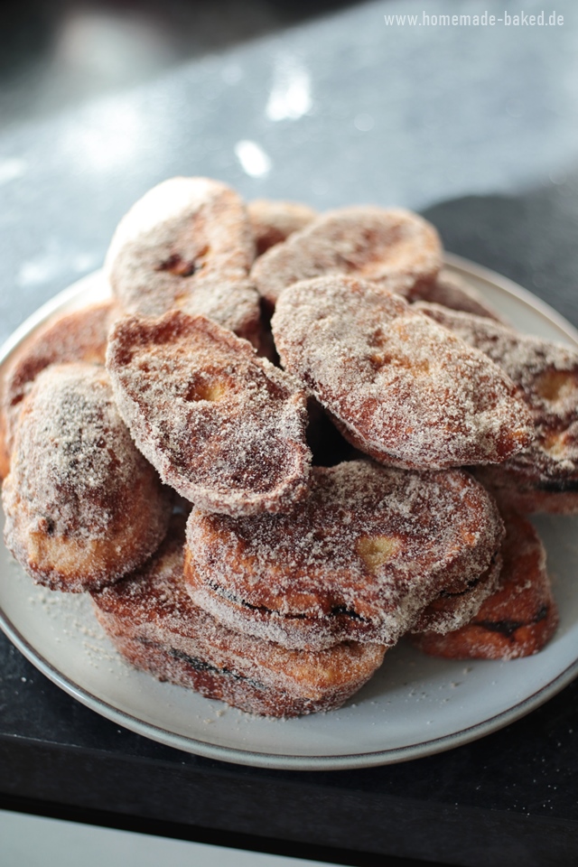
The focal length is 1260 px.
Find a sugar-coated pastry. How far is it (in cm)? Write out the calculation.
Pixel: (345, 555)
Opposite edges: (191, 588), (499, 520)
Size in the image = sqrt((499 - 191)**2 + (588 - 520)**2) = 315 px
Physical size ~ 10.5 cm
Distance = focal length * physical size / size in the image = 1260 * 10.5 / 315 = 42.0 cm
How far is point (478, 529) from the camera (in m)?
0.425
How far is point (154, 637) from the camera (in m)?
0.439
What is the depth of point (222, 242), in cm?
50.6
